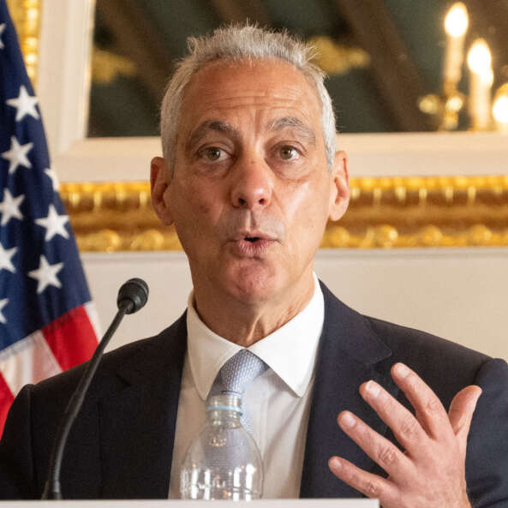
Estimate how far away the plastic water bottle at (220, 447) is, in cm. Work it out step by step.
Endpoints: (221, 394), (221, 500)
Real span ≈ 7.6 cm
Apparent span = 500 - 394 = 106 px
Focal length ≈ 4250 px
Depth = focal length * real span / apparent span = 4250 * 7.6 / 106 = 304.7 cm
